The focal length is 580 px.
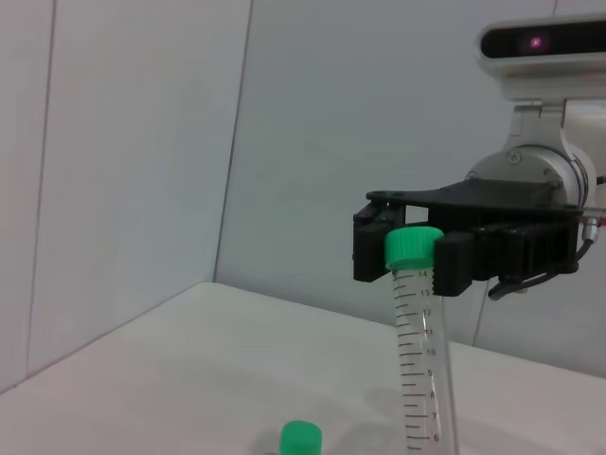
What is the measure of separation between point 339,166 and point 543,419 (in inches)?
15.70

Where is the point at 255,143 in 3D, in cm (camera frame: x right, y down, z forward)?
(-6.0, -12.5, 82.9)

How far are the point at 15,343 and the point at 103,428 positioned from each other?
0.353 ft

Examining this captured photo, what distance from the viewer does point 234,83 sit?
0.799 m

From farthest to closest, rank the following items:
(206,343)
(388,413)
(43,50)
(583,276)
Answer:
1. (583,276)
2. (206,343)
3. (388,413)
4. (43,50)

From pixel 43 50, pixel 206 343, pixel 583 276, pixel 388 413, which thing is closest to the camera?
pixel 43 50

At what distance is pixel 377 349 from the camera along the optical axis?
716 mm

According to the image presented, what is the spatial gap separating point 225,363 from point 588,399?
0.427m

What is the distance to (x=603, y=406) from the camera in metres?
0.671

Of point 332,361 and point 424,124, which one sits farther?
point 424,124

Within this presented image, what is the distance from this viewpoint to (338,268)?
0.825 m

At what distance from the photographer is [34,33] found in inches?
17.02

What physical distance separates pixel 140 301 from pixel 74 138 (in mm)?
239

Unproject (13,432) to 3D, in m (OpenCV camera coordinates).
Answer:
(-0.210, 0.150, 0.432)

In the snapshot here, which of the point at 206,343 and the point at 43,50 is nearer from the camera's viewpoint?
the point at 43,50

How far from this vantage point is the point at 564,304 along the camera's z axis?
761mm

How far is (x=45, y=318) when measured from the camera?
1.695 feet

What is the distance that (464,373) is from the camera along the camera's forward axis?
690 mm

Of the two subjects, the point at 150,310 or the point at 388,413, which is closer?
the point at 388,413

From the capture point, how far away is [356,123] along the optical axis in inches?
30.98

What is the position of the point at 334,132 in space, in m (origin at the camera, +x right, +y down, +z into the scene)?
(0.053, -0.136, 0.797)

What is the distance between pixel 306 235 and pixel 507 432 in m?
0.376

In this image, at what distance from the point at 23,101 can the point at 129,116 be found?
0.467ft
